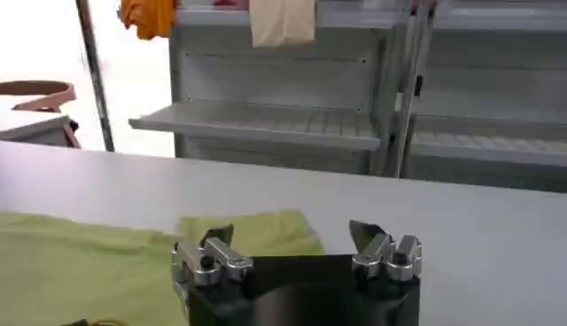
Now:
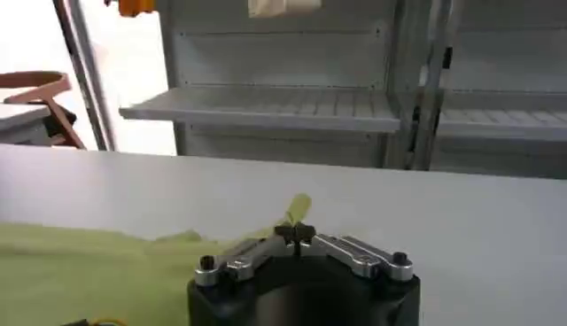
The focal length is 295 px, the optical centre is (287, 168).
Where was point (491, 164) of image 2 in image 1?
[462, 182]
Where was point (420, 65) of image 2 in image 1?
[396, 93]
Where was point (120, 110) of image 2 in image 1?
[130, 120]
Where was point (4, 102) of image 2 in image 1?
[13, 108]
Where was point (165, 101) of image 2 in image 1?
[169, 114]
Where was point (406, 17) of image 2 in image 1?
[387, 51]
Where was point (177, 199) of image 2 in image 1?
[199, 191]
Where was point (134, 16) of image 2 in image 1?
[149, 39]
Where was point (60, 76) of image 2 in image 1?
[66, 87]
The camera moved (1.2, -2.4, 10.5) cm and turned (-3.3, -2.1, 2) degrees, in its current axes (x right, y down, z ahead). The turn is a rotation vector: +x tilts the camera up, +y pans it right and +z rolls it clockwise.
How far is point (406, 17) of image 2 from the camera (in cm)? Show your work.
In image 1: (387, 51)
Lens distortion: small
Corrected for the turn = (387, 51) rotated by (3.3, 2.1, -2) degrees = (397, 25)
Parallax in x = 397 - 406 = -9 px, too small to triangulate
Depth: about 85.0 cm
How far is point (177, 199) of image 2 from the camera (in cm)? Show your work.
In image 1: (199, 191)
Lens distortion: small
Corrected for the turn = (199, 191) rotated by (3.3, 2.1, -2) degrees = (211, 177)
Parallax in x = 211 - 177 = 34 px
Pixels from centre = 211 - 287 = -76 px
Depth = (focal length * move right - pixels from centre * move ahead) / parallax = (295 * 1.2 - (-76) * 10.5) / 34 = (354 - (-798)) / 34 = 1152 / 34 = 33.9 cm
